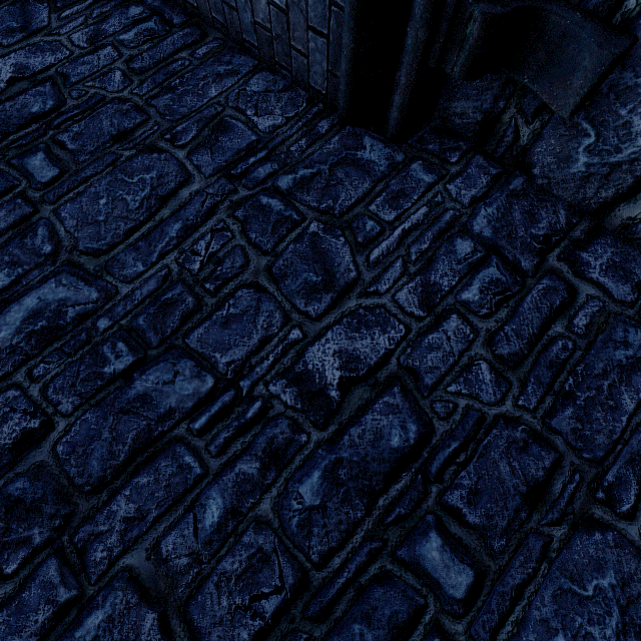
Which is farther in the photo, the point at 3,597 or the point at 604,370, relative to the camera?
the point at 604,370

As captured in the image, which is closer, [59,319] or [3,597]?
[3,597]

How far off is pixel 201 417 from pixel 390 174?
204cm

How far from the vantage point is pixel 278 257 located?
209cm

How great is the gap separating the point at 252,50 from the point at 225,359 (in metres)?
2.58

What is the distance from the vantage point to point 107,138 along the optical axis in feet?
7.86

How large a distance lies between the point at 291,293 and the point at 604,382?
190 centimetres

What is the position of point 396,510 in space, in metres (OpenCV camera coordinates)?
(0.39, 0.97, 1.64)

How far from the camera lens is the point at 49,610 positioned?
4.89ft

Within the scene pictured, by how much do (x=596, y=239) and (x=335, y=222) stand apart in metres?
1.77

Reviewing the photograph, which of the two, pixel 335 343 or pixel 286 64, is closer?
pixel 335 343

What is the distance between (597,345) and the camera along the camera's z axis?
193 centimetres

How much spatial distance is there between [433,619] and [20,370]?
2534mm

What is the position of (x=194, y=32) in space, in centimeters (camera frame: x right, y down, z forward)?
(-109, -250, 278)

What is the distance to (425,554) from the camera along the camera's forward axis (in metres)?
1.58

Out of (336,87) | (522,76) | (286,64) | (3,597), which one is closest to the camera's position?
(3,597)

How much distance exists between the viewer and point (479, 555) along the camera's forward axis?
158 centimetres

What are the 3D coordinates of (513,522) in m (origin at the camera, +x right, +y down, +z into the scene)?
(0.98, 1.02, 1.63)

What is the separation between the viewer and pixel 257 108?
251 cm

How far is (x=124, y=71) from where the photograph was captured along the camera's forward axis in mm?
2623

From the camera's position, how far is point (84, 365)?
73.1 inches

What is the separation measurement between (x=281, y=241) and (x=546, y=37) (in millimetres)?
1753

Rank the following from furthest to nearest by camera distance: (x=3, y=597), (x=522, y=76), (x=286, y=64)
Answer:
(x=286, y=64) → (x=522, y=76) → (x=3, y=597)
